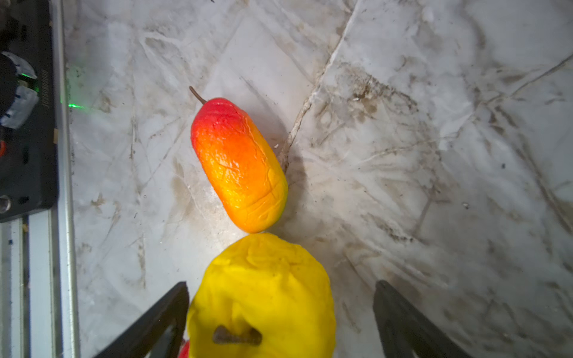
[request] The yellow fruit at column 263, row 294: nearer than 5.3 cm to the end effector's fingertips? (Y/N)
[reply] Y
